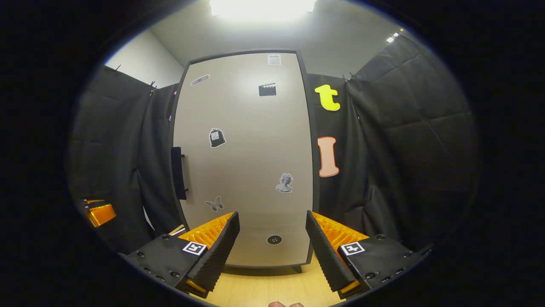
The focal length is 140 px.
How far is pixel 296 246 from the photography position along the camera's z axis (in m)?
0.311

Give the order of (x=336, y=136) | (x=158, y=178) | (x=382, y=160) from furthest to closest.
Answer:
(x=336, y=136), (x=158, y=178), (x=382, y=160)

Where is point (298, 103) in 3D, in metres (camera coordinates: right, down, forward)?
(0.062, -0.149, 0.306)

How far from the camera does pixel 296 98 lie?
0.306 meters

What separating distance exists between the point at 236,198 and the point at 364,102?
860 mm

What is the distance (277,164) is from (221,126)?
0.169 metres

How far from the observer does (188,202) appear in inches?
11.80

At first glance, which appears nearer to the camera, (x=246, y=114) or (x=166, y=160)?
(x=246, y=114)

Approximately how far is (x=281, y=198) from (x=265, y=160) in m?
0.108

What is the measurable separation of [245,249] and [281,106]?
1.501 feet

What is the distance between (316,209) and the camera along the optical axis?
30.6cm

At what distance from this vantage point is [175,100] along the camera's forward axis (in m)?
0.298

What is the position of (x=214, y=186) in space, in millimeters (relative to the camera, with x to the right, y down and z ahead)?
(-143, 83, 305)

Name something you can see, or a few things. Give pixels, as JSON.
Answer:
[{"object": "table", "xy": [264, 290]}]

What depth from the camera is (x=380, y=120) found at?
0.519m

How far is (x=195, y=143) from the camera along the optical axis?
0.993 feet

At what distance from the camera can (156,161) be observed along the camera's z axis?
28.21 inches

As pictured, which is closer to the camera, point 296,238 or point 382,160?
point 296,238
